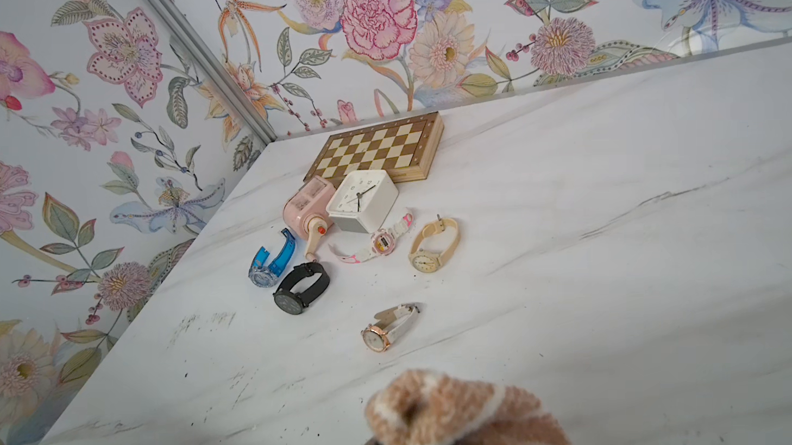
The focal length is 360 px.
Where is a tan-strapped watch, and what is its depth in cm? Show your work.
Position in the image: (426, 260)
Edges: (418, 270), (452, 218)
Size in pixels = sqrt((452 - 418)^2 + (270 - 218)^2) = 62 px
Real size ≈ 7.9 cm
Distance = focal length * real size / size in pixels = 360 * 7.9 / 62 = 45.9 cm
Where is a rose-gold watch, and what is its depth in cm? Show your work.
Position in the image: (394, 322)
Edges: (367, 345), (411, 303)
Size in pixels = sqrt((411 - 367)^2 + (345 - 303)^2) = 61 px
Real size ≈ 6.4 cm
Distance = focal length * real size / size in pixels = 360 * 6.4 / 61 = 37.8 cm
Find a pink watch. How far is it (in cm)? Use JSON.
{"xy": [383, 240], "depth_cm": 48.2}
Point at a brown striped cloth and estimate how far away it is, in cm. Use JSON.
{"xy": [477, 421], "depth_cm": 8.0}
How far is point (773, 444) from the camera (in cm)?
22.9
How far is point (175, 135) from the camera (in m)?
0.81
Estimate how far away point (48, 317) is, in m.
0.64
